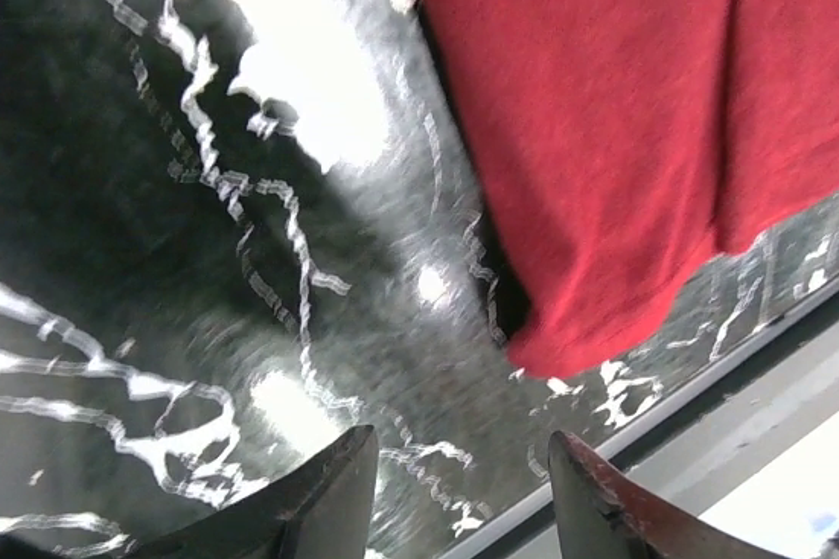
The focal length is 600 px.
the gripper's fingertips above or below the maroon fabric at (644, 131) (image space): below
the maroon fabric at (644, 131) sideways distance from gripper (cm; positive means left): -4.5
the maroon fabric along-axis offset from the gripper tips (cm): 5.8
